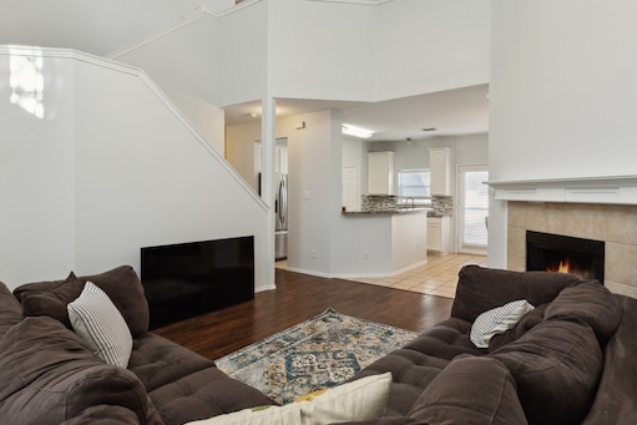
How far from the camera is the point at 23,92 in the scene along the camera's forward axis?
117 inches

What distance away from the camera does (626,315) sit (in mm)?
1538

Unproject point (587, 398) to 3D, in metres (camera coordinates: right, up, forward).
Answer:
(0.75, -0.52, 1.03)

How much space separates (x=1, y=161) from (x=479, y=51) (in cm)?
471

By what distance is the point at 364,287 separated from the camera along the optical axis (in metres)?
5.09

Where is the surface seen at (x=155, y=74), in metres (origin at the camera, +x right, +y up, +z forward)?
(-2.26, 1.93, 5.06)

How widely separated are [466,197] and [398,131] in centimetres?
228

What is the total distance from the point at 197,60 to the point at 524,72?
441 centimetres

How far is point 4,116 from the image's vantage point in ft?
9.53

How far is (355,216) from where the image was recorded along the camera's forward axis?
5.73 m

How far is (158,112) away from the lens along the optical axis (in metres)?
3.65

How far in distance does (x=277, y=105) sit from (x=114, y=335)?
427 cm

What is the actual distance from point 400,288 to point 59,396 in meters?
4.60

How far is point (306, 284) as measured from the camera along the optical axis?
5.25m

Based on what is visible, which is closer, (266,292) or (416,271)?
(266,292)

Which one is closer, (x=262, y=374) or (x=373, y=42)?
(x=262, y=374)

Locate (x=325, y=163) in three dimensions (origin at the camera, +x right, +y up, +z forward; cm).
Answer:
(12, 77, 571)

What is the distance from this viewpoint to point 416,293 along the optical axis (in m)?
4.79

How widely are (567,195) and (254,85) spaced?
409 cm

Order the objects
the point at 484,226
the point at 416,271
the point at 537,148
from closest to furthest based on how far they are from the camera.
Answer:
the point at 537,148, the point at 416,271, the point at 484,226

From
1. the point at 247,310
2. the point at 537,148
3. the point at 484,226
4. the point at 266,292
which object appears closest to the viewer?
the point at 537,148

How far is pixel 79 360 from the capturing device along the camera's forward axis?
41.8 inches

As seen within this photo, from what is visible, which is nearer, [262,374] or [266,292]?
[262,374]
